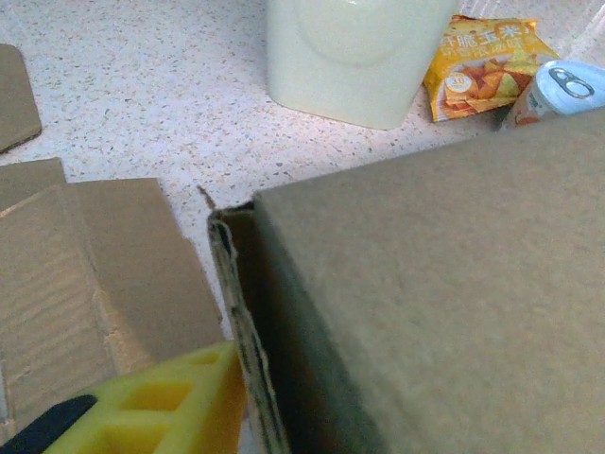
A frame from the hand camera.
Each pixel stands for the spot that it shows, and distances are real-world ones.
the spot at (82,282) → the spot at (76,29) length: 26.9 centimetres
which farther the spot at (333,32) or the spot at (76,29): The spot at (76,29)
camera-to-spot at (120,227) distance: 21.2 centimetres
